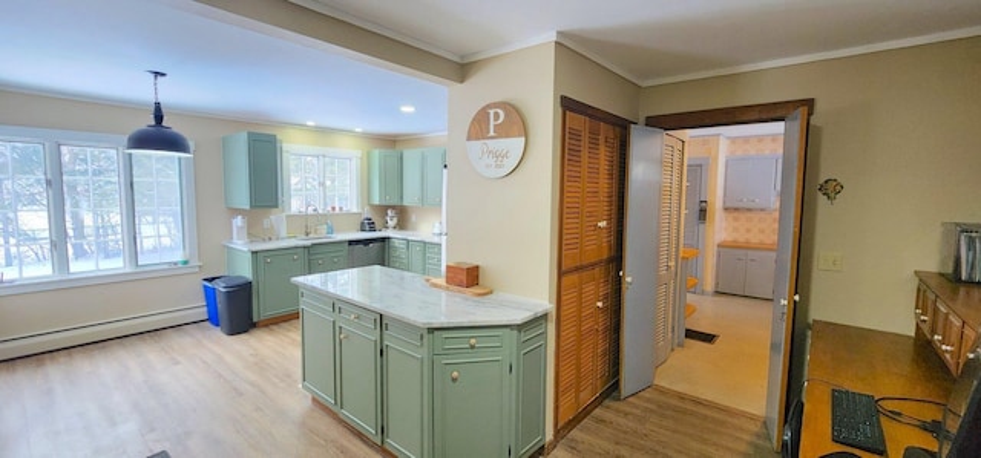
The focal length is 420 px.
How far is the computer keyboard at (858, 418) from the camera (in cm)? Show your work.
Opposite edges: (859, 392), (859, 450)
Physical size ~ 20.3 cm
Size in the image = 450 - 392 = 58 px
Distance = focal length * physical size / size in the image = 420 * 20.3 / 58 = 147.0 cm
